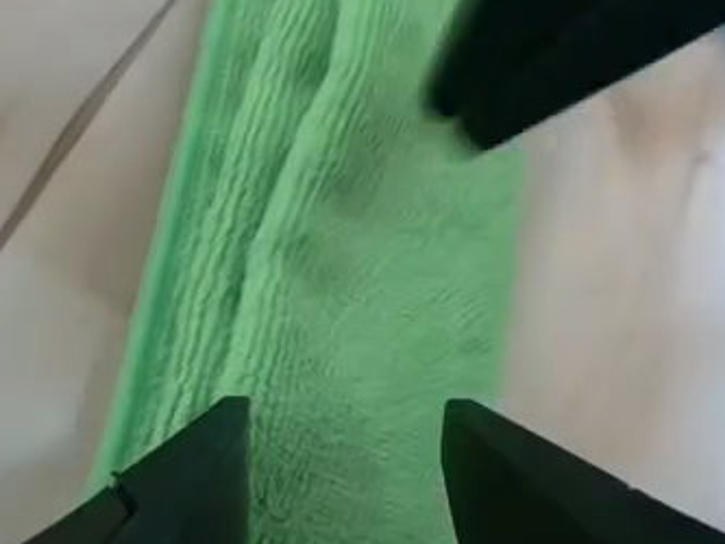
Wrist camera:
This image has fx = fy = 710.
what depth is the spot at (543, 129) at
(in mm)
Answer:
228 mm
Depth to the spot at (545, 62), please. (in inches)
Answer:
3.3 in
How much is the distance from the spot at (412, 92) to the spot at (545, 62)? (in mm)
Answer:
97 mm
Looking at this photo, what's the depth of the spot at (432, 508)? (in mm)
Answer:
152 mm
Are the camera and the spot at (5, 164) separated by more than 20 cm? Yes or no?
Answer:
No
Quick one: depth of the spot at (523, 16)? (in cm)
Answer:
8.2 cm
